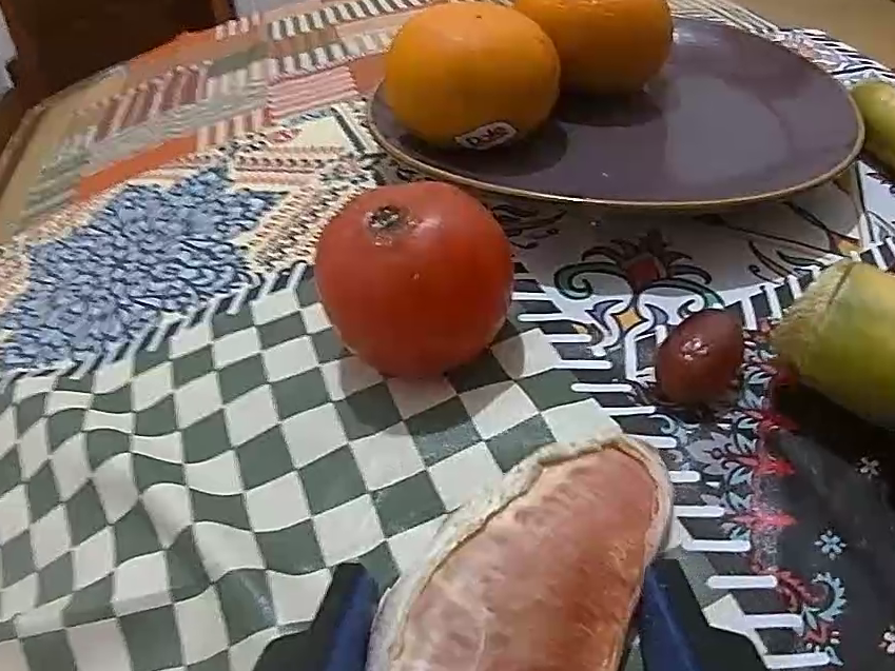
What's the depth of the red tomato near (413, 264) in this frame in inches?
5.4

Width across the red tomato near (413, 264), please. I need it in inches.
1.8

How far does the dark date-like fruit near (700, 359) lie from the point of view of this shot in inches?
5.7

Need depth of the dark purple plate near (741, 121) from the camera. I need it in inches.
9.2

